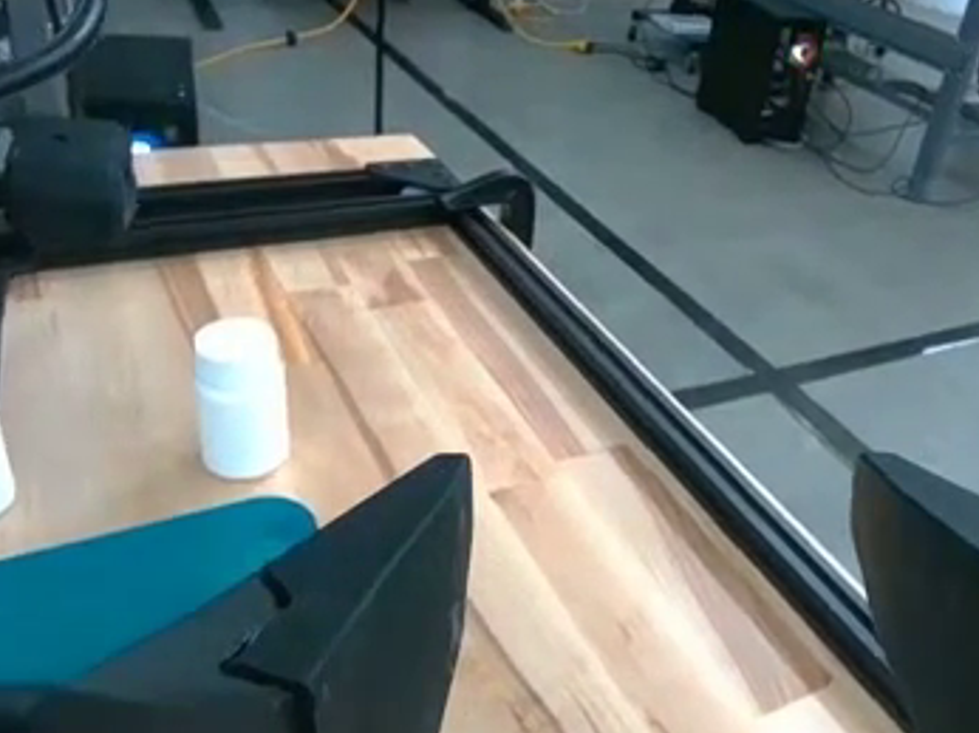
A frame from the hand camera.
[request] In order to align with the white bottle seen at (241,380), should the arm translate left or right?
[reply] left
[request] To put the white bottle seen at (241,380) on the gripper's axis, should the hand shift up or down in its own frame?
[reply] down
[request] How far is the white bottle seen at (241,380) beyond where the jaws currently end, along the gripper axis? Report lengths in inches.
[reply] 11.3 in
